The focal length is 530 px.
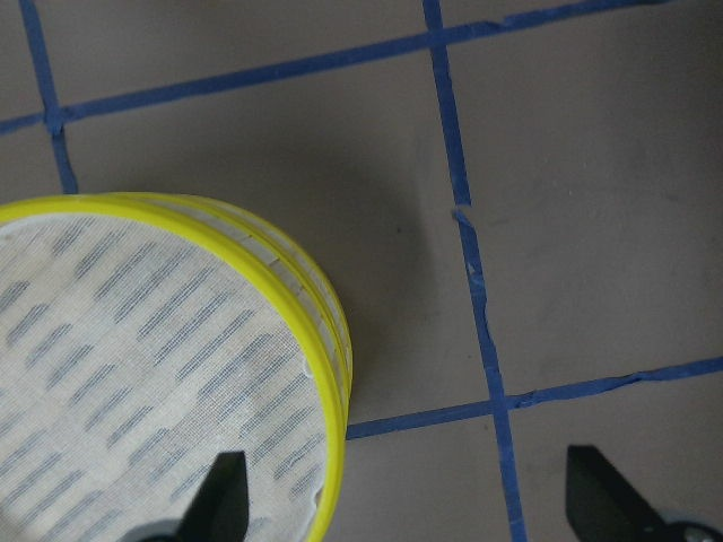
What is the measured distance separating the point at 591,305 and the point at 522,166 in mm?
100

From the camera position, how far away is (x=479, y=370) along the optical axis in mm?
344

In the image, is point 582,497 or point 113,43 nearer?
point 582,497

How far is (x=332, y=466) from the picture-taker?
0.733 ft

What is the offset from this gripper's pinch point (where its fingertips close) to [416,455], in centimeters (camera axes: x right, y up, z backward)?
(2.3, -6.6, -19.2)

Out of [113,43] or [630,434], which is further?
[630,434]

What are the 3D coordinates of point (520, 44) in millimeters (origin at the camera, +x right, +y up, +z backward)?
(94, 136, -316)

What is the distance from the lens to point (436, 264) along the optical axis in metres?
0.335

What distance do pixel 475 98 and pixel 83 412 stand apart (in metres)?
0.277

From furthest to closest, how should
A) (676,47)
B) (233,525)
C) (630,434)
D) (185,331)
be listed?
(630,434)
(676,47)
(185,331)
(233,525)

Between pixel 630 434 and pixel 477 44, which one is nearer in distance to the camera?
pixel 477 44

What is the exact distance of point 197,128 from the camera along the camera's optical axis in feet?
1.068

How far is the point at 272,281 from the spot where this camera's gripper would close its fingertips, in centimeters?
9.0

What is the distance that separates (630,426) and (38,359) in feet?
1.155

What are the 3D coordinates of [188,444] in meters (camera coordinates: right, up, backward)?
(-0.087, -0.086, -0.260)

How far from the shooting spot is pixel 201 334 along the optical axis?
251 millimetres

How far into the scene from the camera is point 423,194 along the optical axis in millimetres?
329

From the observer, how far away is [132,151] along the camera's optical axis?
0.328 meters

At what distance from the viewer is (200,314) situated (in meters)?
0.249

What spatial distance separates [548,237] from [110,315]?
254 mm

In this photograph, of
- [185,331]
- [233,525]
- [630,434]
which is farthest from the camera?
[630,434]

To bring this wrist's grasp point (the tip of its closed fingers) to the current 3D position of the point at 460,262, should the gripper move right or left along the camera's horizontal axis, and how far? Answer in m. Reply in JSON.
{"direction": "right", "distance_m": 0.050}

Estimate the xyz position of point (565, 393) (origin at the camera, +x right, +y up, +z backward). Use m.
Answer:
(0.132, -0.080, -0.345)

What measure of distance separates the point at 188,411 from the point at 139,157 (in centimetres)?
16.6

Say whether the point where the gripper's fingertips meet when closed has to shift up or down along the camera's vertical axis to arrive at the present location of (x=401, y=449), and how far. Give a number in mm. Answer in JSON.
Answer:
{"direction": "down", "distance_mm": 62}

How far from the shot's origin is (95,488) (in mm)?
263

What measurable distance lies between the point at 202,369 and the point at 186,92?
17.5 cm
